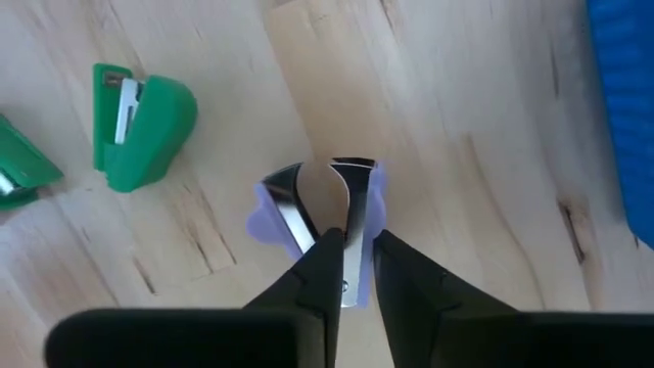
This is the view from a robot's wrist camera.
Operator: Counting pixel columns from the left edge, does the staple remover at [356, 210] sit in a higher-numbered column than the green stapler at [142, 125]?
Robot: yes
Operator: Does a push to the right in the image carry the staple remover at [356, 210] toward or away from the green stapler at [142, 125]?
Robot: away from
